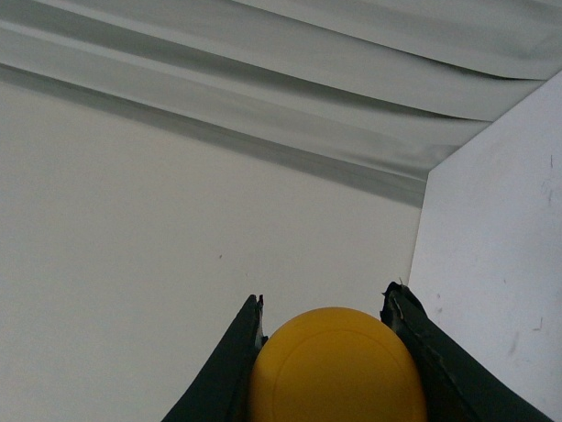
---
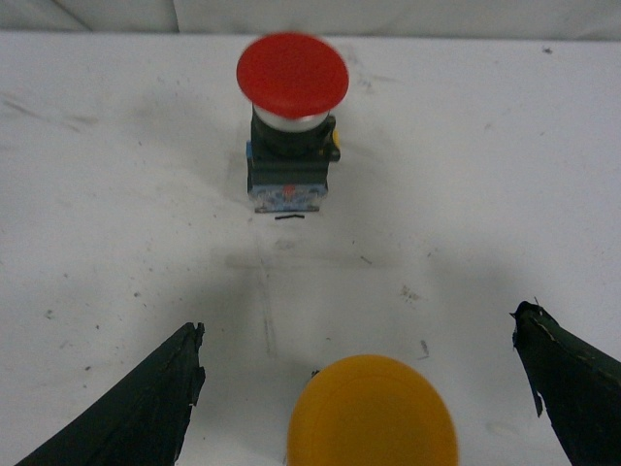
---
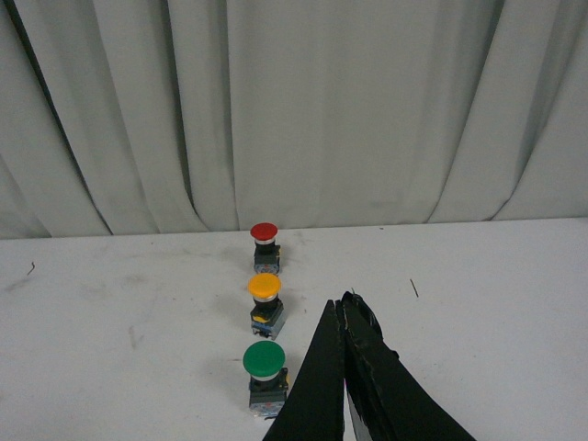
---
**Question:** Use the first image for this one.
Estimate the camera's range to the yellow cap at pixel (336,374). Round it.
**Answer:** 3in

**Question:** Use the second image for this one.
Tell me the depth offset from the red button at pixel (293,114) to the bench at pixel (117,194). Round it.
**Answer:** 2in

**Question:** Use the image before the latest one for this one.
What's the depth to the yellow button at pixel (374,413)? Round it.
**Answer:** 3in

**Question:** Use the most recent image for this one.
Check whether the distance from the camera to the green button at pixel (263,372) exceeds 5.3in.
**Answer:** yep

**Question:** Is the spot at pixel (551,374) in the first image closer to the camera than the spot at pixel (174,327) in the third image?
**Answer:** yep

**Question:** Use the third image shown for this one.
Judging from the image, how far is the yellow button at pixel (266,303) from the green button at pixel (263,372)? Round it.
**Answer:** 4in

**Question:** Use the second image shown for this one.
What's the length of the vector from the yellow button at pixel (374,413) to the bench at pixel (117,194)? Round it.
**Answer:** 6in

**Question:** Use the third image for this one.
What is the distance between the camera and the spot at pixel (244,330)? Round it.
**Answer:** 18in

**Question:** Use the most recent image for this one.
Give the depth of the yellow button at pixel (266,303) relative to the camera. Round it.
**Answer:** 17in

